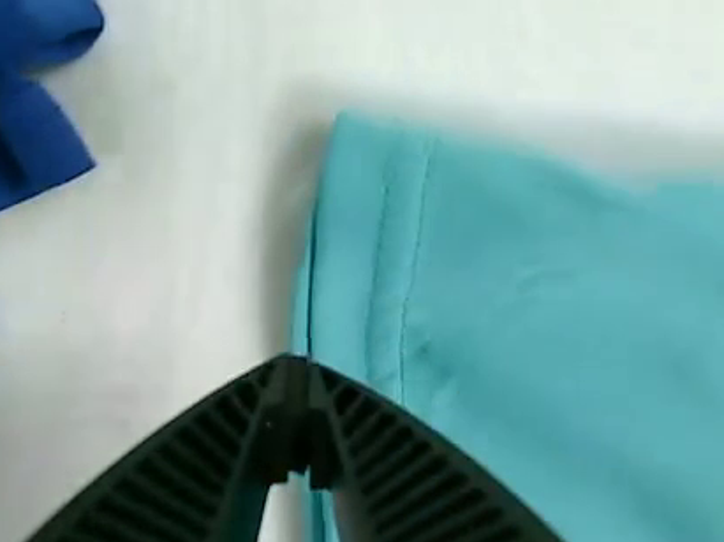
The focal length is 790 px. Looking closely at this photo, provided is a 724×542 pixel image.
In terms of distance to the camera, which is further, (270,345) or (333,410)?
(270,345)

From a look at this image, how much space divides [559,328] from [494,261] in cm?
2.2

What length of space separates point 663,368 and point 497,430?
3.9 centimetres

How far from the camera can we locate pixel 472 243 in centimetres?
17.0

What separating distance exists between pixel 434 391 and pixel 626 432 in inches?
1.79

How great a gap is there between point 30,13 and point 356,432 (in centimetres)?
8.9

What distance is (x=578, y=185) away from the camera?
0.168m

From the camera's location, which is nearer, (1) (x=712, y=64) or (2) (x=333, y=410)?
(2) (x=333, y=410)

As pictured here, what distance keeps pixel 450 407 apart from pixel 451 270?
33mm

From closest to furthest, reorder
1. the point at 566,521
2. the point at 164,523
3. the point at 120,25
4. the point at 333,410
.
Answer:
the point at 164,523 → the point at 333,410 → the point at 120,25 → the point at 566,521

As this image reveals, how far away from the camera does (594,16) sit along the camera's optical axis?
15.7 centimetres

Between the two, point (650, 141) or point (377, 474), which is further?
point (650, 141)

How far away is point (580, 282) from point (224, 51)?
0.089 metres

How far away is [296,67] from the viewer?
16.0 cm

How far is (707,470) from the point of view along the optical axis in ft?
0.614

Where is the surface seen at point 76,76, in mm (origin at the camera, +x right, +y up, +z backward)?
(-58, 39, -160)

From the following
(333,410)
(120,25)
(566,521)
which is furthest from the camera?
(566,521)

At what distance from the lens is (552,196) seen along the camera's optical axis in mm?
168

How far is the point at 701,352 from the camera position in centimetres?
17.9

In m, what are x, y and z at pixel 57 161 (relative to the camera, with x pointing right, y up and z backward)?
(-0.055, 0.020, -0.143)

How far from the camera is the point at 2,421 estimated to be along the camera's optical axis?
7.25 inches

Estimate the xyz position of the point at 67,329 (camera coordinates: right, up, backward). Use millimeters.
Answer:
(-66, -13, -177)

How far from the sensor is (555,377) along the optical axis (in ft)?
0.592
